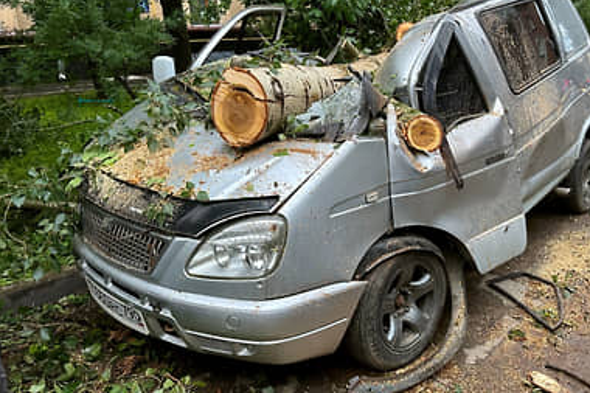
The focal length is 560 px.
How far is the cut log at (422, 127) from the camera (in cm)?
287.3
